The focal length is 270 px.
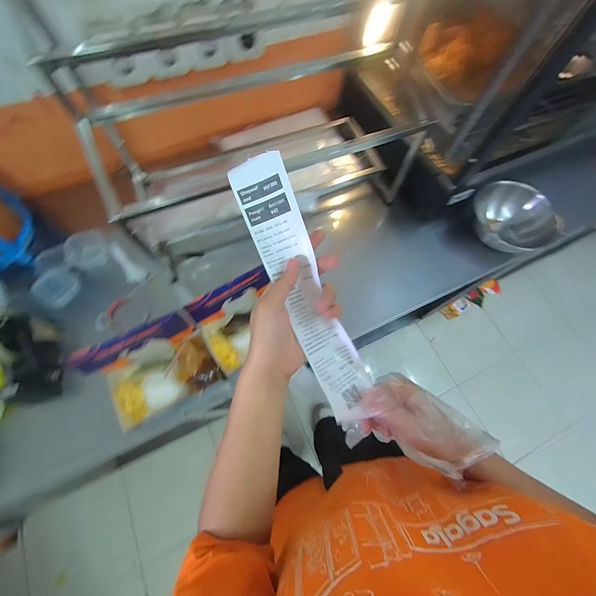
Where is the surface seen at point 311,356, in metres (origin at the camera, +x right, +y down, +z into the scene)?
(0.014, 0.061, 0.283)

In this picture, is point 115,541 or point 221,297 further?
point 115,541

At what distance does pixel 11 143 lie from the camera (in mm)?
567

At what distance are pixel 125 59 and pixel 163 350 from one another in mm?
547

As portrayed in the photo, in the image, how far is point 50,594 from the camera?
1021 millimetres

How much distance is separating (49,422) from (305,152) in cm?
91.0

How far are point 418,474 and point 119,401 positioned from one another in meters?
0.495

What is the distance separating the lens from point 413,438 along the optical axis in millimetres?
273

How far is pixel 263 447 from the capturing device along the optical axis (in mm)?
278

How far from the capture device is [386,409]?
0.922ft

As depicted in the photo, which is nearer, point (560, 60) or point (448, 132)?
point (560, 60)

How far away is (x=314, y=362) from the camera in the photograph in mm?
283

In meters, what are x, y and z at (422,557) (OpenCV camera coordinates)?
(0.090, 0.187, 0.196)

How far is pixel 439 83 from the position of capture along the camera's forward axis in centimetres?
55.6

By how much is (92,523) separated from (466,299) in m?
1.837

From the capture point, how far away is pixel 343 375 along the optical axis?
29.0 centimetres

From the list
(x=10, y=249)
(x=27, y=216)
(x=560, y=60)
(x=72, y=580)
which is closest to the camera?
(x=560, y=60)

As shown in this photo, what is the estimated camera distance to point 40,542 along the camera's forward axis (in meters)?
1.057

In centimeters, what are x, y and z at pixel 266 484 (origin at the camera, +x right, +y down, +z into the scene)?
(-3.3, 19.9, 28.9)

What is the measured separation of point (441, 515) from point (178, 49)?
82.0 centimetres

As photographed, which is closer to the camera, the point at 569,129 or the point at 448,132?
the point at 448,132

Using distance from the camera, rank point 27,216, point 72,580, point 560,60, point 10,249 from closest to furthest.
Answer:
point 560,60, point 10,249, point 27,216, point 72,580

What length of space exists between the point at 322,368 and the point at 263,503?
0.523 feet
